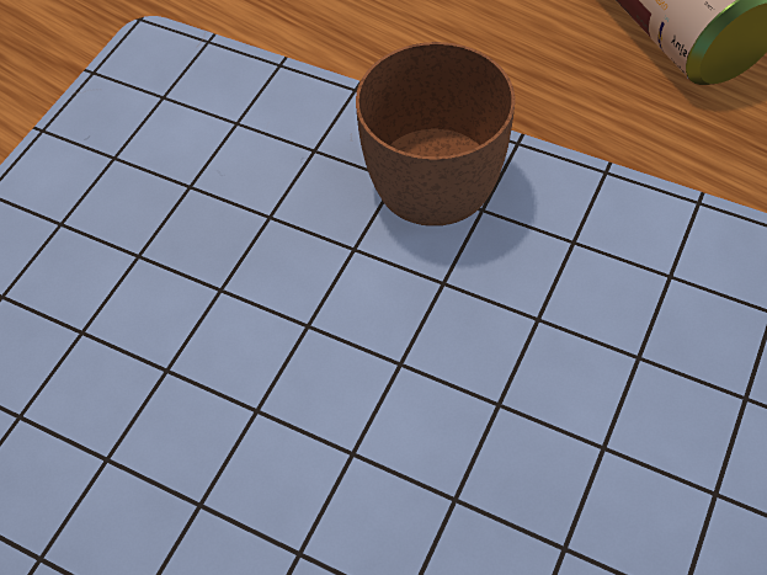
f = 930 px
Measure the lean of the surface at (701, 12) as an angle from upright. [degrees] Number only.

42

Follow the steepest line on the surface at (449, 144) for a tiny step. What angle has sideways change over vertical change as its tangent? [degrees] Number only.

90

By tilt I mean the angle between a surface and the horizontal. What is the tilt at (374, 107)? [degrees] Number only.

86

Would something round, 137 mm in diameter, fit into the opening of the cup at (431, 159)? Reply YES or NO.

NO

